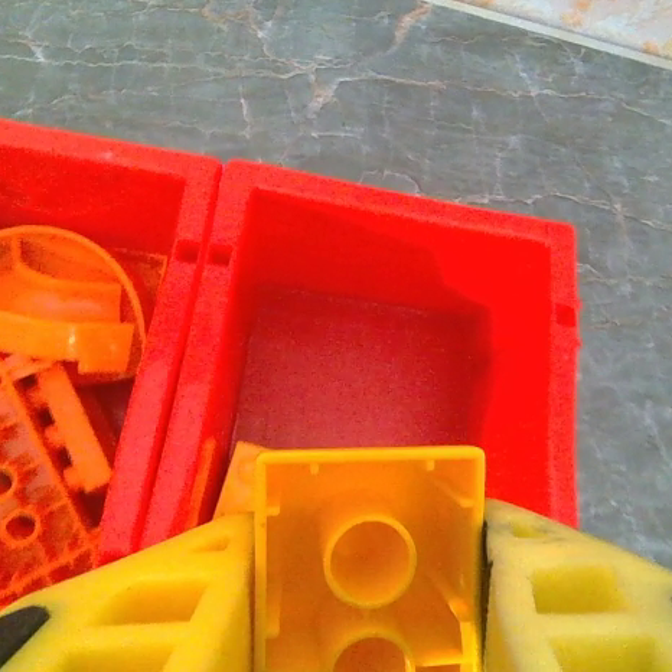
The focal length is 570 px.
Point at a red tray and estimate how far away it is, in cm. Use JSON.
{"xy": [367, 317], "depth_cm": 25.3}
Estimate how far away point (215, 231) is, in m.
0.172
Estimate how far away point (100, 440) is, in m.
0.193
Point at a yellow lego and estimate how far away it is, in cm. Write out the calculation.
Location: (369, 531)
Opposite edges: (255, 559), (479, 559)
Size in the image = 479 - 255 = 224 px
Real size ~ 3.1 cm
Distance from the camera = focal length * real size / size in the image = 570 * 3.1 / 224 = 7.9 cm
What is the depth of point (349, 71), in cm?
30.0
